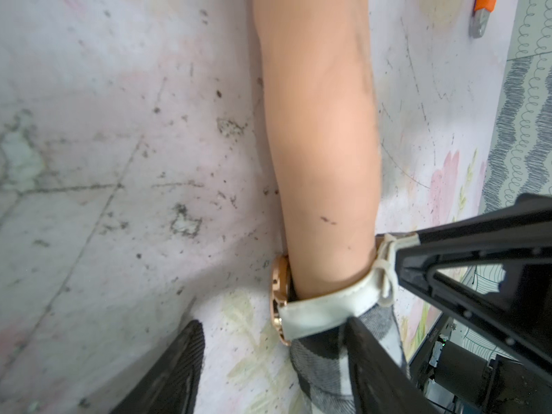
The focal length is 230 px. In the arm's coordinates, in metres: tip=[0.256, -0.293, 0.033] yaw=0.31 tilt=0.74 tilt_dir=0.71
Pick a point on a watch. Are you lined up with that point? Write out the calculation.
Watch: at (300, 318)
Going straight down, the gripper lands at: (246, 307)
Gap right in the picture ≈ 0.011 m
Gap up in the picture ≈ 0.004 m
Picture right, in the arm's axes = (cos(yaw), sin(yaw)) = (cos(0.31), sin(0.31)) = (0.952, 0.305)
Picture up, in the arm's axes = (-sin(yaw), cos(yaw)) = (-0.305, 0.952)
Move = gap right × picture right + gap up × picture up = 0.011 × (0.952, 0.305) + 0.004 × (-0.305, 0.952) = (0.009, 0.007) m
Goal = tip + move = (0.256, -0.293) + (0.009, 0.007) = (0.265, -0.286) m
Length of the move = √(0.009² + 0.007²) = 0.011 m
Lined up (within 0.02 m)? 0.011 < 0.02, so yes
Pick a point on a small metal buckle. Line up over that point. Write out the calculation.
Small metal buckle: at (282, 279)
Going straight down, the gripper lands at: (246, 307)
Gap right in the picture ≈ 0.011 m
Gap up in the picture ≈ 0.015 m
Picture right, in the arm's axes = (cos(yaw), sin(yaw)) = (cos(0.31), sin(0.31)) = (0.952, 0.305)
Picture up, in the arm's axes = (-sin(yaw), cos(yaw)) = (-0.305, 0.952)
Move = gap right × picture right + gap up × picture up = 0.011 × (0.952, 0.305) + 0.015 × (-0.305, 0.952) = (0.006, 0.018) m
Goal = tip + move = (0.256, -0.293) + (0.006, 0.018) = (0.262, -0.275) m
Length of the move = √(0.006² + 0.018²) = 0.019 m
Lined up already (within 0.02 m)? 0.019 < 0.02, so yes
